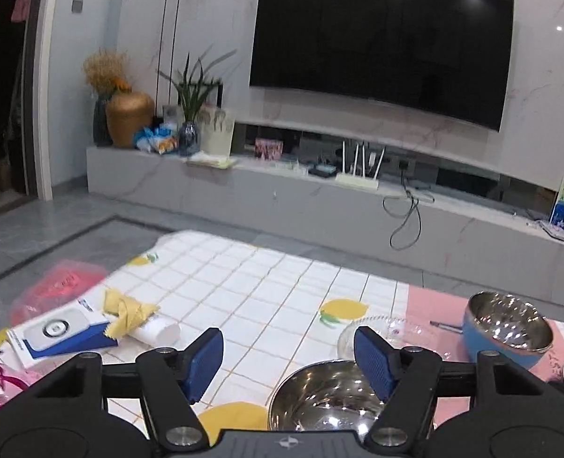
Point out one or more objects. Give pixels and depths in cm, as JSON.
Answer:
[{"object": "yellow wrapper", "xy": [129, 313], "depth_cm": 37.1}, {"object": "blue-and-white box", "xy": [57, 332], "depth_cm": 32.4}, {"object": "steel-lined orange bowl", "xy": [324, 400], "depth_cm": 26.1}]

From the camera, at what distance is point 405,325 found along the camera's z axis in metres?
0.458

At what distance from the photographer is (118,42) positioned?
6.207ft

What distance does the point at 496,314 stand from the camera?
39.8cm

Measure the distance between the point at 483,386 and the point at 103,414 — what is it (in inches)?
3.45

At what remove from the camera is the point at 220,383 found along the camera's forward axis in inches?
13.37

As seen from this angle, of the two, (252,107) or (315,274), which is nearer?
(315,274)

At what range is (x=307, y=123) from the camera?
5.616 ft

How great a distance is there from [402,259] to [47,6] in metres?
2.436

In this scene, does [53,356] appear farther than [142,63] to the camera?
No

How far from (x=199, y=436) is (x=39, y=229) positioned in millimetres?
1942

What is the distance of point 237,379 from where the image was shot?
348 millimetres

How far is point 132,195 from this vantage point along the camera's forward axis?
75.52 inches

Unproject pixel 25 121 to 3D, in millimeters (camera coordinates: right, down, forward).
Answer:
(-1637, -720, 1723)

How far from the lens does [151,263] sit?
1.806 ft

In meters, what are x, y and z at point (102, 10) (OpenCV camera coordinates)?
(-1.195, -1.483, 1.775)

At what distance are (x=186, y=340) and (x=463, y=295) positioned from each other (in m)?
1.297

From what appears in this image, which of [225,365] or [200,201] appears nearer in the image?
[225,365]
